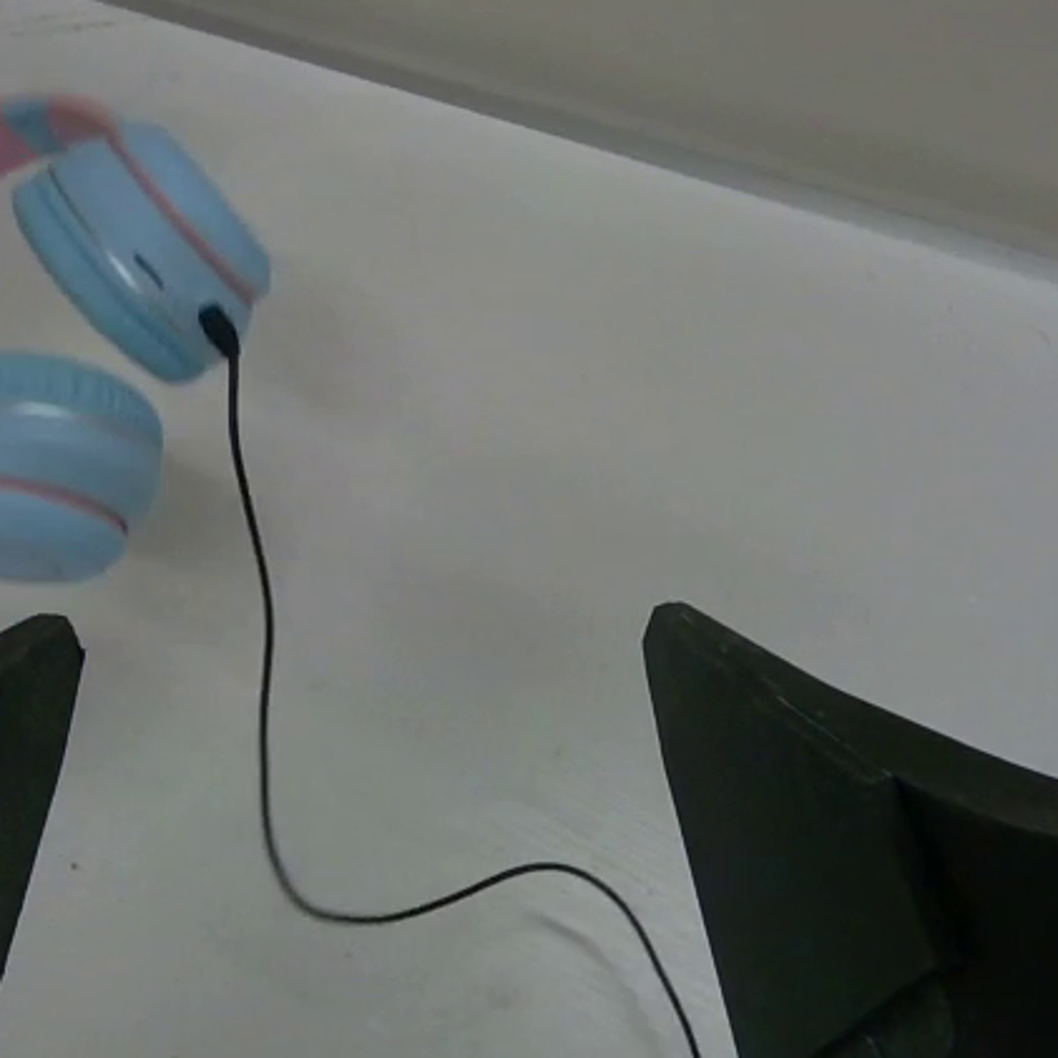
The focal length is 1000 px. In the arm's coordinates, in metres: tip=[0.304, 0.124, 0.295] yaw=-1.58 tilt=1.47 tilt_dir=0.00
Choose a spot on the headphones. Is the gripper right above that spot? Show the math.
Headphones: at (18, 456)
Where the gripper would land: (440, 957)
Gap right in the image ≈ -0.108 m
Gap up in the image ≈ 0.102 m
Image right, in the arm's axes = (cos(yaw), sin(yaw)) = (cos(-1.58), sin(-1.58)) = (-0.009, -1.000)
Image up, in the arm's axes = (-sin(yaw), cos(yaw)) = (1.000, -0.009)
Move = gap right × image right + gap up × image up = -0.108 × (-0.009, -1.000) + 0.102 × (1.000, -0.009) = (0.103, 0.107) m
New position = tip + move = (0.304, 0.124) + (0.103, 0.107) = (0.407, 0.231) m
Distance to move = √(0.103² + 0.107²) = 0.149 m
Lined up (within 0.02 m)? 0.149 ≥ 0.02, so no
